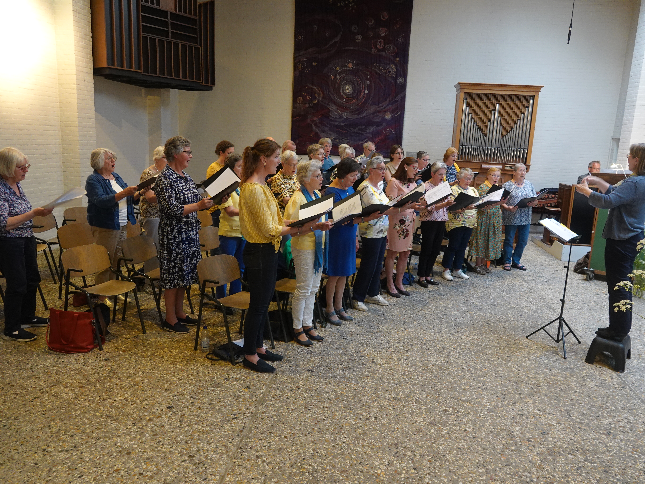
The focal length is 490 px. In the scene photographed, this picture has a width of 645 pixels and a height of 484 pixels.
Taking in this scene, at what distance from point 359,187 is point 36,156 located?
16.6 feet

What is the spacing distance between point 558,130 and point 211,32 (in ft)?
24.3

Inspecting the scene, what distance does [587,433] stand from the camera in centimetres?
309

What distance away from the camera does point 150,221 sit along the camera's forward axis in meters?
5.19

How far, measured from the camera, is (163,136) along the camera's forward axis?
9788 millimetres

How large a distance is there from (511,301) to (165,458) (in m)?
4.30

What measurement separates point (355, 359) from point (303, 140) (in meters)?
7.50

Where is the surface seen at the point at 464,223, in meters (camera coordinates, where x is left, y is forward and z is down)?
(-1.83, 6.23, -0.24)

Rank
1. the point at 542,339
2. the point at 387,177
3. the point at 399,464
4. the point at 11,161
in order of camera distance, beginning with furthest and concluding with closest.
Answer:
the point at 387,177, the point at 542,339, the point at 11,161, the point at 399,464

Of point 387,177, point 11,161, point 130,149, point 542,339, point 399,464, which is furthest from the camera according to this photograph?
point 130,149

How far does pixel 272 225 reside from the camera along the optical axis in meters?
3.29

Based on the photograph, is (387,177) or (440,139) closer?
(387,177)

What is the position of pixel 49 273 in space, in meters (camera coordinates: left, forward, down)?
(3.35, 6.01, 0.38)

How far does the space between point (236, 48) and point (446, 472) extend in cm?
995

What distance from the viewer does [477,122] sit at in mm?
9552

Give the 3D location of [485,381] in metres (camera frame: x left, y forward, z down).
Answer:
(-1.25, 3.71, 1.07)

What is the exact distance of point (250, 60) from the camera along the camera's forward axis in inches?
416

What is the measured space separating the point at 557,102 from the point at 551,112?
0.75ft

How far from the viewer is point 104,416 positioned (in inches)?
119

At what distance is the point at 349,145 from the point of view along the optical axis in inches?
421

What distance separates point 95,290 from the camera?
4.07 m

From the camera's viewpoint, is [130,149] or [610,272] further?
[130,149]

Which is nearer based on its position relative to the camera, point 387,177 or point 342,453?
point 342,453
